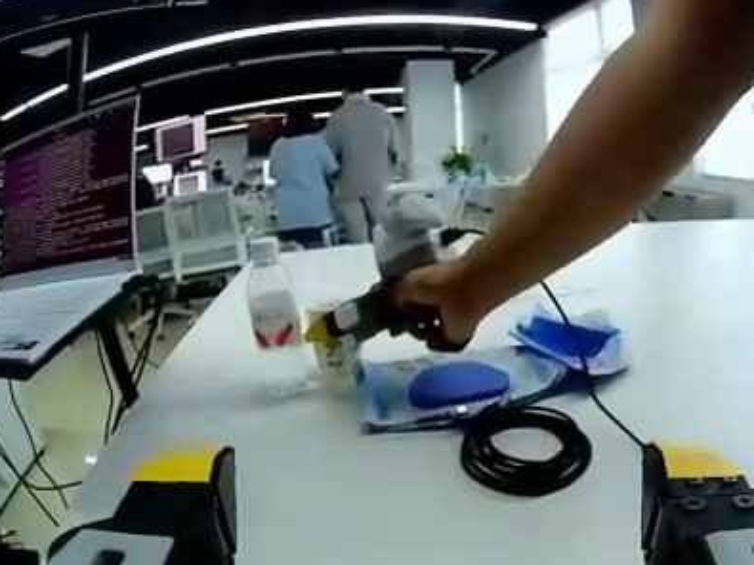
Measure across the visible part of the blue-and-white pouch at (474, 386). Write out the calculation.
Physical span ≈ 21.5 cm
Opposite edges: (361, 398), (562, 378)
Apparent span = √((562 - 361)² + (398 - 378)²) = 202 px
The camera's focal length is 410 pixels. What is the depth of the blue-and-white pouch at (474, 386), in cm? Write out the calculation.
Distance from the camera = focal length · physical span / apparent span = 410 · 21.5 / 202 = 43.6 cm
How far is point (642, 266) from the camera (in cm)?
85.6
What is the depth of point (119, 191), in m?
0.419
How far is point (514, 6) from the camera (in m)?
3.682
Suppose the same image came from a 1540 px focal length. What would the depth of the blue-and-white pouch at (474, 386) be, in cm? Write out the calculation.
Distance from the camera = focal length · physical span / apparent span = 1540 · 21.5 / 202 = 163.9 cm
